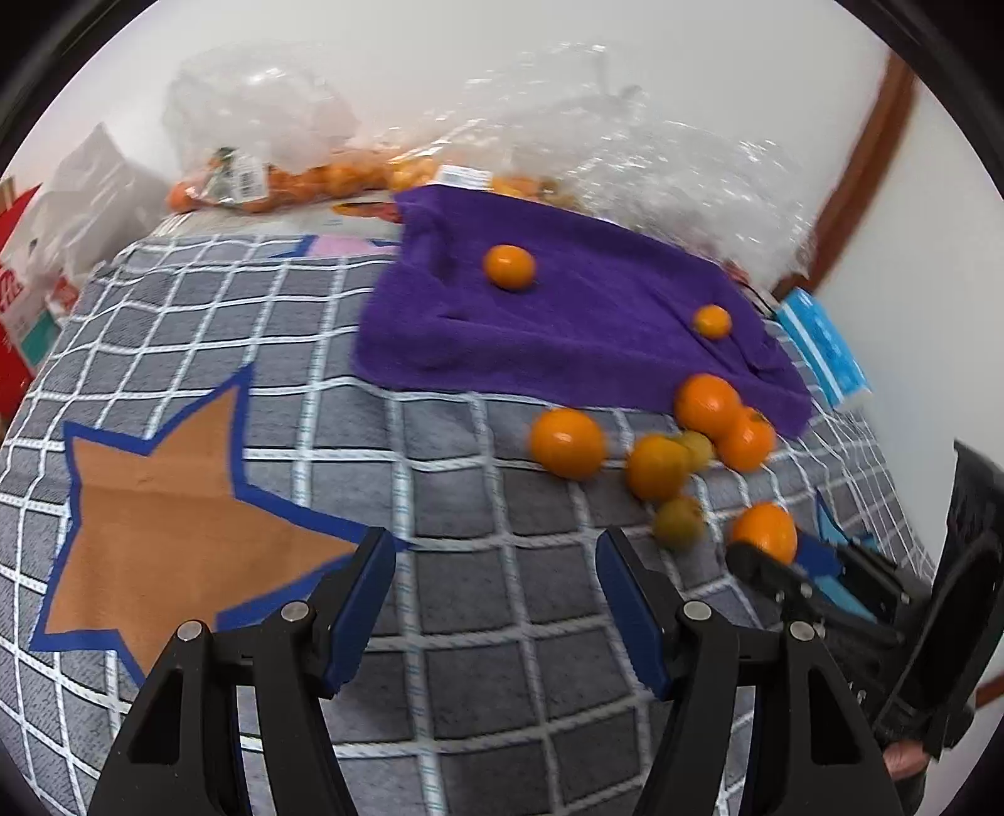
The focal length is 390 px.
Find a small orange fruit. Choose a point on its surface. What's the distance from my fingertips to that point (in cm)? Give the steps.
Where the fingertips would meet: at (494, 536), depth ≈ 13.1 cm
Small orange fruit: at (566, 437), depth ≈ 16.8 cm
Ahead = object depth - fingertip depth = 16.8 - 13.1 = 3.7 cm
Right of the fingertips ≈ 3.1 cm
Down from the fingertips ≈ -3.4 cm
Distance = √(ahead² + right² + down²) = √(3.7² + 3.1² + (-3.4)²) = 5.9 cm
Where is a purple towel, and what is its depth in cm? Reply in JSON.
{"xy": [549, 355], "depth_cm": 18.7}
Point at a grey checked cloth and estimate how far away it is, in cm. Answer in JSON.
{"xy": [493, 695], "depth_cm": 11.2}
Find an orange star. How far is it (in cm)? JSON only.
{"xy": [172, 539], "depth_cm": 11.0}
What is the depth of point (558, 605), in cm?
14.2
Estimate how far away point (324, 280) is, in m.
0.223
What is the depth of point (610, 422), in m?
0.212
